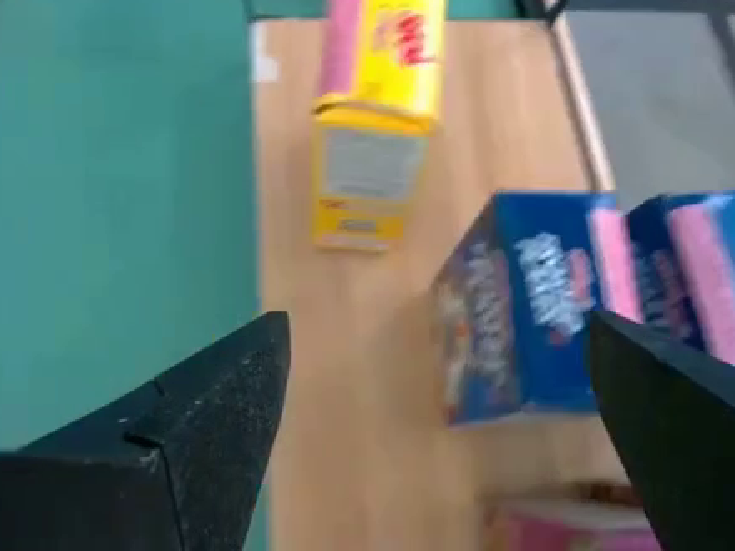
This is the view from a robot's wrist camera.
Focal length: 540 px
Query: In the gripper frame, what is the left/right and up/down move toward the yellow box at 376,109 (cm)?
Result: left: 1.9 cm / up: 3.6 cm
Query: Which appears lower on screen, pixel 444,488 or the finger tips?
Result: pixel 444,488
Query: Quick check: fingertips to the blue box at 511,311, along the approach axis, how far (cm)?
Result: ~6.8 cm
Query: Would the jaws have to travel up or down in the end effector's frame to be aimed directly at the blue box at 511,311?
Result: down
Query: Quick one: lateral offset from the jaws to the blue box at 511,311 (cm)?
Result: right: 2.7 cm
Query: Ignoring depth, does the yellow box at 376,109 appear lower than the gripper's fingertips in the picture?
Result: nope
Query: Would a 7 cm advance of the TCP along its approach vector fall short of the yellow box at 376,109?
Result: yep
